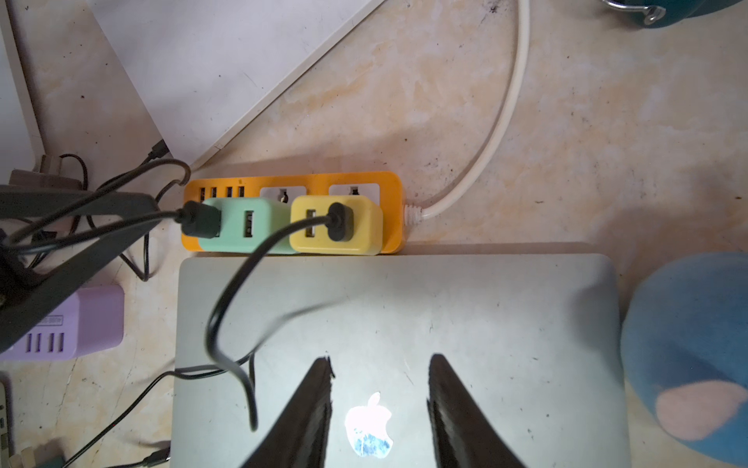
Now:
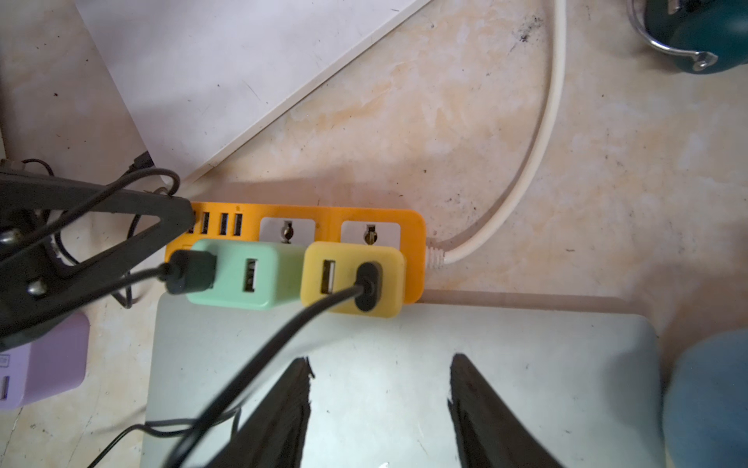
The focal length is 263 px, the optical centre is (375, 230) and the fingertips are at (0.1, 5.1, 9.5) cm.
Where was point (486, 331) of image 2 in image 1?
[461, 276]
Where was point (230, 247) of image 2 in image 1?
[232, 203]
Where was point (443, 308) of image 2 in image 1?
[423, 257]
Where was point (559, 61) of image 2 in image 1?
[524, 27]
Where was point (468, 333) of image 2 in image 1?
[445, 278]
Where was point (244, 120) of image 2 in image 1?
[243, 105]
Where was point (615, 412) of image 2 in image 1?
[578, 339]
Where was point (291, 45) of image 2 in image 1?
[280, 34]
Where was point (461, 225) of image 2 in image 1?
[439, 186]
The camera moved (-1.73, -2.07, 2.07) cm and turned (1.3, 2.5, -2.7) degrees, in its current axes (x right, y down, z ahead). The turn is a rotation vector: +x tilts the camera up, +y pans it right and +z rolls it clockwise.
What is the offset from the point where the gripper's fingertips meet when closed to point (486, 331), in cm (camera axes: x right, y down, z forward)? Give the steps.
Match in image 1: (461, 276)
Lens distortion: small
With the camera's turn undone = (461, 276) rotated by (-1.3, -2.5, 2.7) degrees = (446, 285)
Disparity in y = 285 − 331 = -46 px
Pixels from centre = 285 − 230 = 55 px
Depth = (focal length × move down − pixels from centre × move ahead) ÷ disparity = (263 × (-2.07) − 55 × 2.07) ÷ (-46) = (-544.41 − 113.85) ÷ (-46) = -658.26 ÷ (-46) = 14.3 cm
Right of the camera ≈ 6.0 cm
Down from the camera ≈ 5.1 cm
Offset = (right, down, depth) − fingertips = (6.0, 5.1, 14.3) − (0.1, 5.1, 9.5) = (5.9, 0.0, 4.8) cm
Would the fingertips close on that exact spot? no
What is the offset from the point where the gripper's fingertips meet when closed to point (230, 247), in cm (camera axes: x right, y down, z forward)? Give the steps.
Match in image 1: (232, 203)
Lens distortion: small
With the camera's turn undone = (232, 203) rotated by (-1.3, -2.5, 2.7) degrees = (218, 201)
Disparity in y = 201 − 247 = -46 px
Pixels from centre = 201 − 230 = -29 px
Depth = (focal length × move down − pixels from centre × move ahead) ÷ disparity = (263 × (-2.07) − (-29) × 2.07) ÷ (-46) = (-544.41 − (-60.03)) ÷ (-46) = -484.38 ÷ (-46) = 10.5 cm
Right of the camera = (x − centre x) × depth ÷ focal length = (230 − 375) × 10.5 ÷ 263 = -5.8 cm
Down from the camera = (y − centre y) × depth ÷ focal length = (247 − 230) × 10.5 ÷ 263 = 0.7 cm
Offset = (right, down, depth) − fingertips = (-5.8, 0.7, 10.5) − (0.1, 5.1, 9.5) = (-5.9, -4.4, 1.0) cm
Would the fingertips close on that exact spot? no
